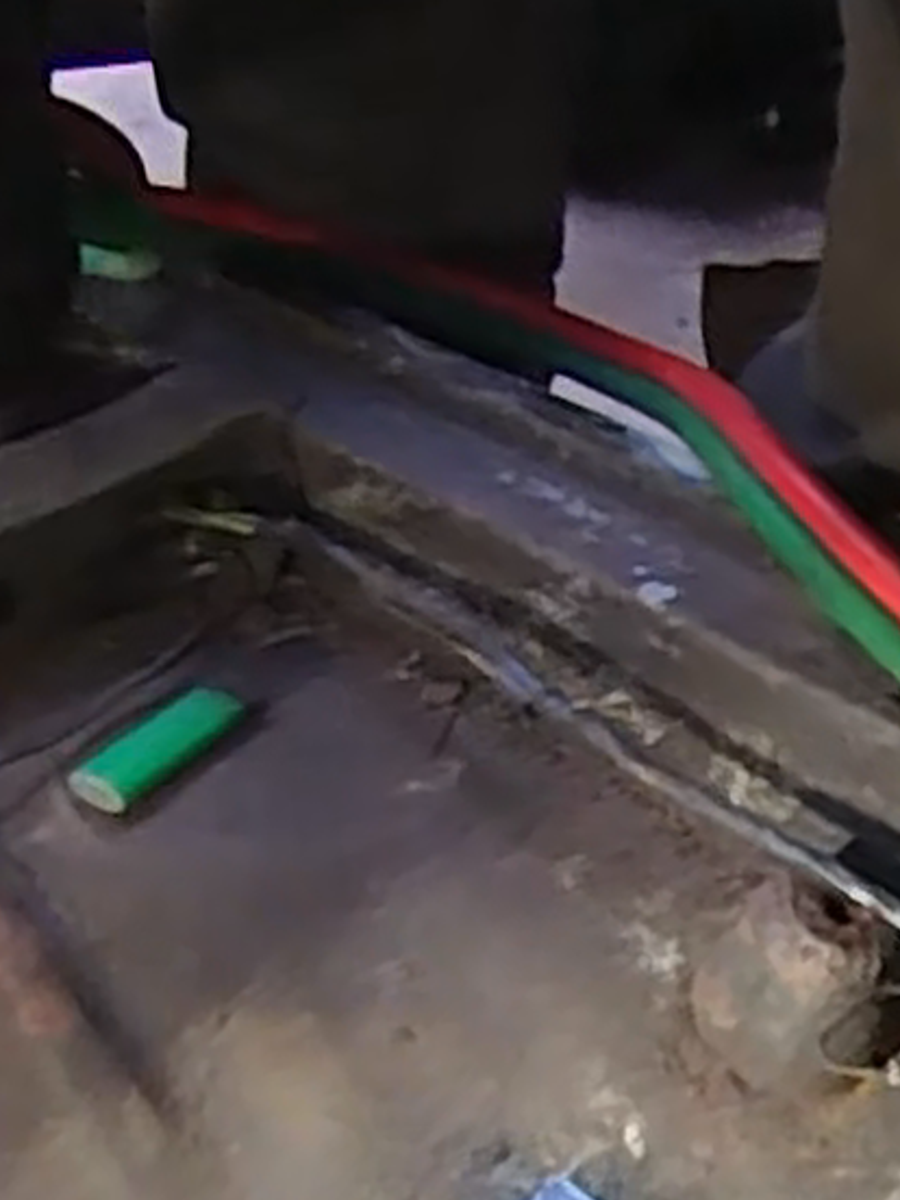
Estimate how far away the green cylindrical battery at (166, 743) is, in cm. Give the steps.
Edge pixels: (85, 803), (229, 692)
Real span: about 6.3 cm
Span in the image = sqrt((229 - 85)^2 + (803 - 692)^2) = 182 px
Focal length: about 1730 px
Distance = focal length * real span / span in the image = 1730 * 6.3 / 182 = 59.9 cm
